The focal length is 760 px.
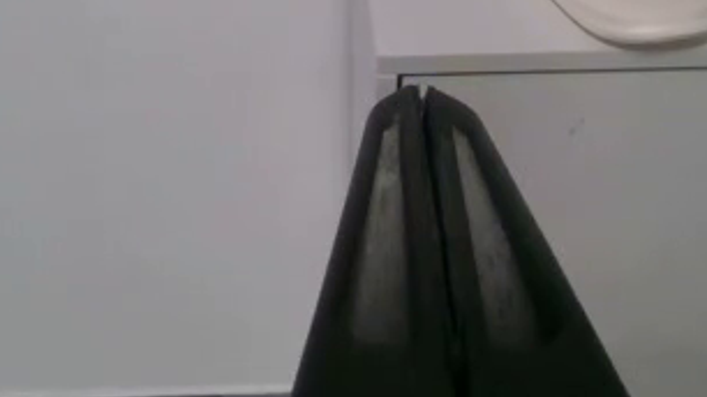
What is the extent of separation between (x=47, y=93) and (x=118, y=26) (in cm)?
8.1

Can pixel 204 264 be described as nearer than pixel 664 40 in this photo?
No

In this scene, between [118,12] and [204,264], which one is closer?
[118,12]

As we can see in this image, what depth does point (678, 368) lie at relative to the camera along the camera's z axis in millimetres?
426

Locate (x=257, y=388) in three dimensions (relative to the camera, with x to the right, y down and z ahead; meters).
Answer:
(-0.101, 0.199, 0.803)

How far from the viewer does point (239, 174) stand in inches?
23.95

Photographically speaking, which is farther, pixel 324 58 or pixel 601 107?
pixel 324 58

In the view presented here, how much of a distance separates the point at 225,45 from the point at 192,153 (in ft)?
0.335

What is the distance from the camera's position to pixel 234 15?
1.695ft

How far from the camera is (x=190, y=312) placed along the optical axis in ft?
2.354

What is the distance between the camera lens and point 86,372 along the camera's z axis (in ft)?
2.523

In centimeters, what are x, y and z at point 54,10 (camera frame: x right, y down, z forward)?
(-20.5, -12.9, 50.6)

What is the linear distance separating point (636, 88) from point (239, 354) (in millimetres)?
562

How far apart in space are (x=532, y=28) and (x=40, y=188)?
1.504ft

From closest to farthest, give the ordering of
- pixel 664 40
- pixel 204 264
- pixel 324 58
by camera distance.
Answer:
pixel 664 40, pixel 324 58, pixel 204 264

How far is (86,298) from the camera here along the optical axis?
0.696 metres

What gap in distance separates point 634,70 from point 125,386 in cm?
65.5

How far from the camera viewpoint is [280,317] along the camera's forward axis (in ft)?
2.391

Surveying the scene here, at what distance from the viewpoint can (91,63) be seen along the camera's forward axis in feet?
1.755

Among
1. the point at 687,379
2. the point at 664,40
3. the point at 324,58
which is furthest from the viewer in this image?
the point at 324,58

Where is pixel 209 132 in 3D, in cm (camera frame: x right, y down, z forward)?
(-11.2, -5.1, 58.0)

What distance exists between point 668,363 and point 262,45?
0.333 meters

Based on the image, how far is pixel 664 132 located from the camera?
304 millimetres
